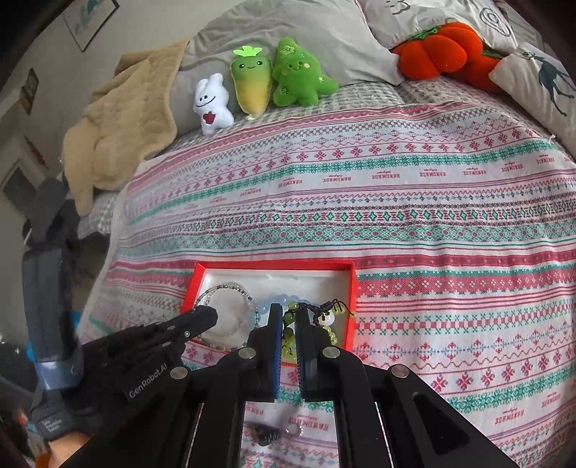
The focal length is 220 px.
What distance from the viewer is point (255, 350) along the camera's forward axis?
0.263 ft

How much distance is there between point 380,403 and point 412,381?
0.57 inches

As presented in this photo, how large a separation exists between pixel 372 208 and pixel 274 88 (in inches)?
18.06

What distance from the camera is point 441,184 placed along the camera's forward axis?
9.55 inches

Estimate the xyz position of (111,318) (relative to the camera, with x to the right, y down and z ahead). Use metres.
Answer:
(-0.350, 0.128, 0.319)

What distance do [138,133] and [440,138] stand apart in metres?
0.96

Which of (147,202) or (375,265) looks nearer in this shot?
(375,265)

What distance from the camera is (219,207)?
1.168 ft

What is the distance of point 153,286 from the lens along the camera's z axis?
31.8 cm

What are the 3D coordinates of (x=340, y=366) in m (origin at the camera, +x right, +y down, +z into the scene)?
(0.018, 0.041, 0.071)

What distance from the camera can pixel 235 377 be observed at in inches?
2.58

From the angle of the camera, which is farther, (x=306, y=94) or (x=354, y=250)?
(x=306, y=94)

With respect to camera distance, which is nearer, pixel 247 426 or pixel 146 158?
pixel 247 426

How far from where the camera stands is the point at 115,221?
605 millimetres

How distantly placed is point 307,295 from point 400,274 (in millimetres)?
100

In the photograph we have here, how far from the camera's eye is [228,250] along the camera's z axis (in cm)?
30.7

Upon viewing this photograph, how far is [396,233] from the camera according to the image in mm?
236
